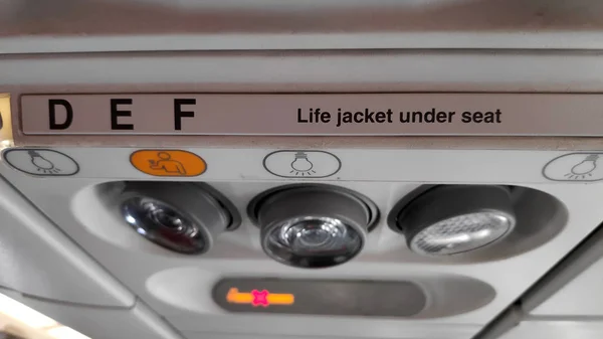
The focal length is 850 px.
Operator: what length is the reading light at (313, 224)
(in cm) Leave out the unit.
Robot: 4
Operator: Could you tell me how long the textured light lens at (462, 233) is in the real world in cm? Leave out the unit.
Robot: 4
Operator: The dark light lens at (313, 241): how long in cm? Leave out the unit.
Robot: 4
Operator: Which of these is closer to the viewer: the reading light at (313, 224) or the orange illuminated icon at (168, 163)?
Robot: orange illuminated icon
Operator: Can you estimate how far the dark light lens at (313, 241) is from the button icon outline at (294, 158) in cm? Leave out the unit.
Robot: 7
